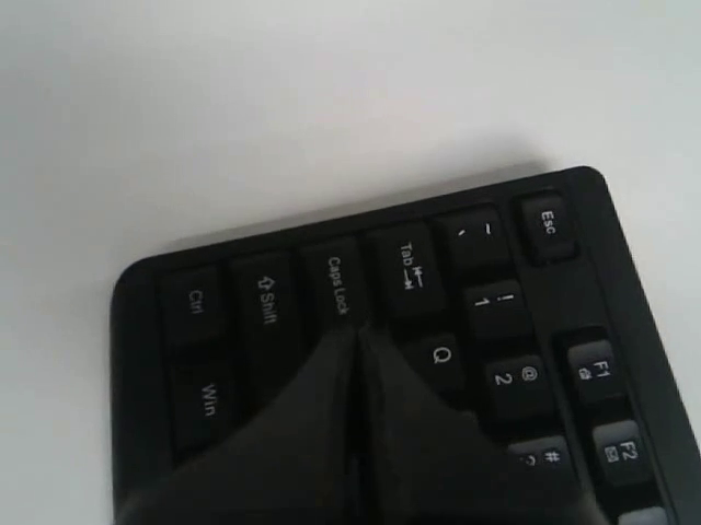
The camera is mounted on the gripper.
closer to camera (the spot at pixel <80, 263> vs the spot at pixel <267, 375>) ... the spot at pixel <267, 375>
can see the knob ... 0
